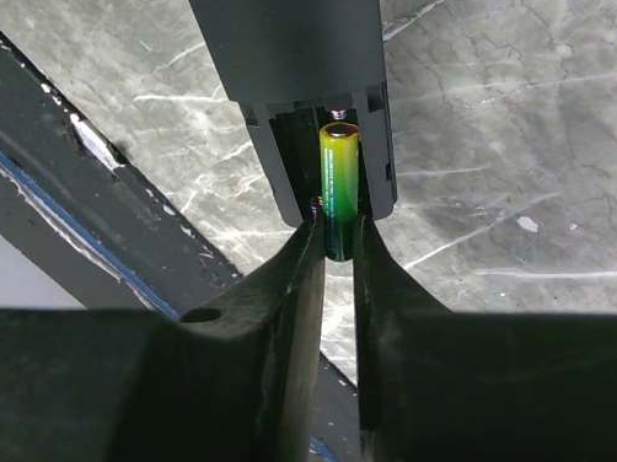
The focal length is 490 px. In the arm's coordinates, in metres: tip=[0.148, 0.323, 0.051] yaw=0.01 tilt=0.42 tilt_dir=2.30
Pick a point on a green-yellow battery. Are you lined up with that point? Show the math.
Green-yellow battery: at (338, 137)
Going straight down, the gripper lands at: (339, 225)
Gap right in the picture ≈ 0.003 m
Gap up in the picture ≈ 0.035 m
Picture right, in the arm's axes = (cos(yaw), sin(yaw)) = (cos(0.01), sin(0.01)) = (1.000, 0.010)
Picture up, in the arm's axes = (-sin(yaw), cos(yaw)) = (-0.010, 1.000)
Move = gap right * picture right + gap up * picture up = 0.003 * (1.000, 0.010) + 0.035 * (-0.010, 1.000) = (0.003, 0.035) m
Target = tip + move = (0.148, 0.323) + (0.003, 0.035) = (0.151, 0.358) m
Distance to move = sqrt(0.003^2 + 0.035^2) = 0.035 m
Lined up (within 0.02 m)? 0.035 >= 0.02, so no
